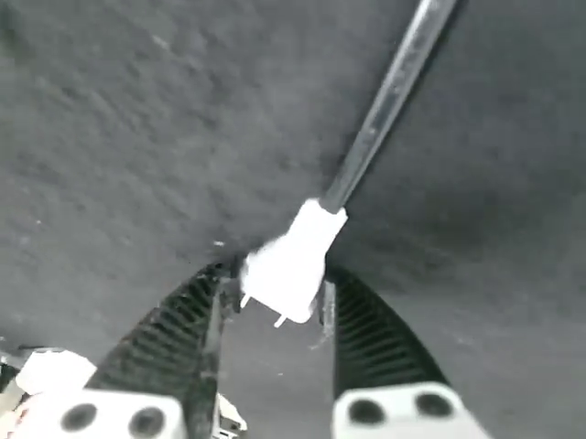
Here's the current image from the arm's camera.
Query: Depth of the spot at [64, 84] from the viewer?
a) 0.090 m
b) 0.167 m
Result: a
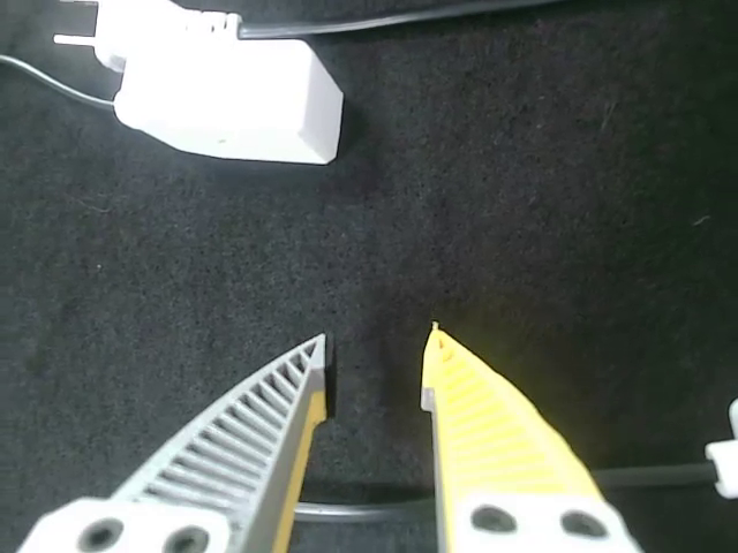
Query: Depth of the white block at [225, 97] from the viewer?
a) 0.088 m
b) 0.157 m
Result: b
